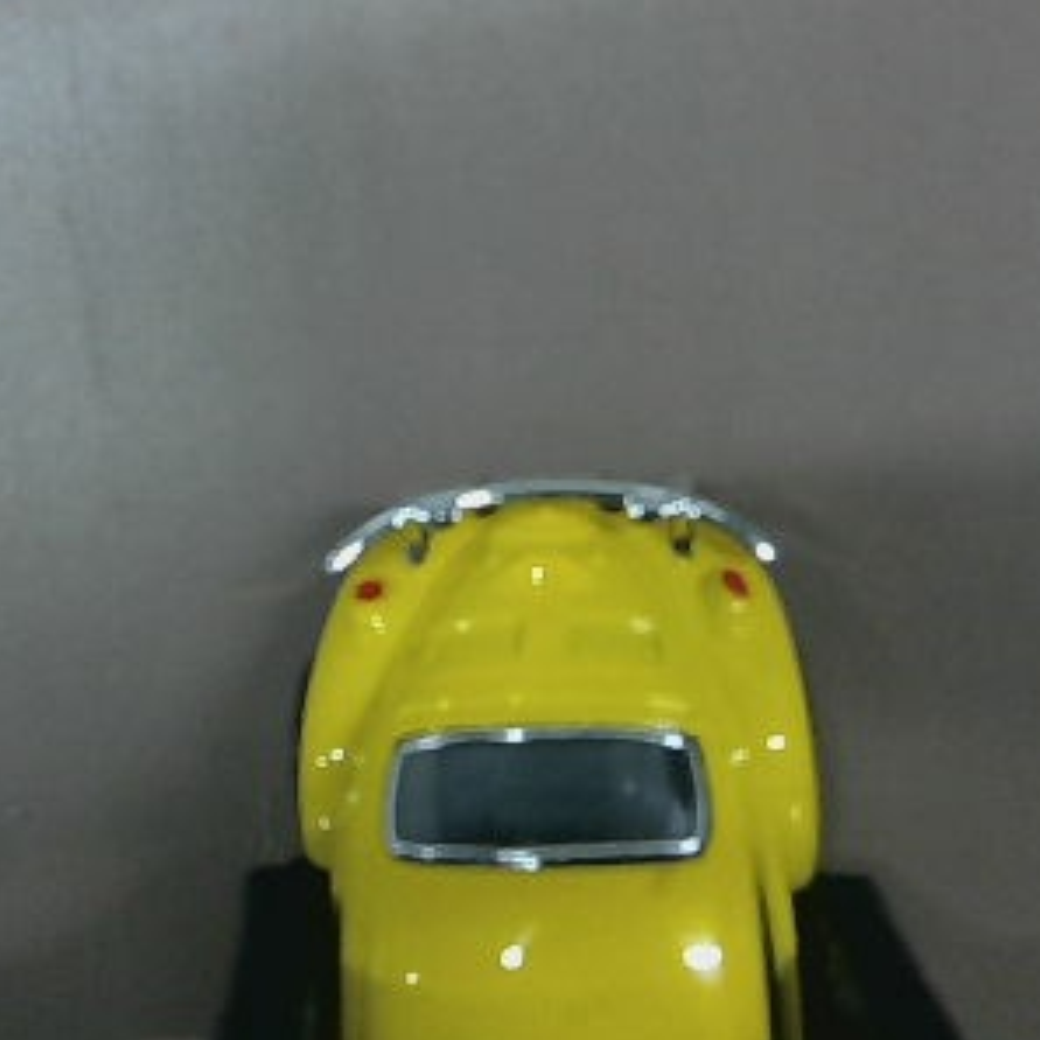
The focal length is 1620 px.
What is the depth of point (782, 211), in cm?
15.5
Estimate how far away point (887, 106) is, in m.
0.152
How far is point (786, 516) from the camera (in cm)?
15.6
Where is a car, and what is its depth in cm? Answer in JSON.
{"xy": [558, 835], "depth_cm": 13.5}
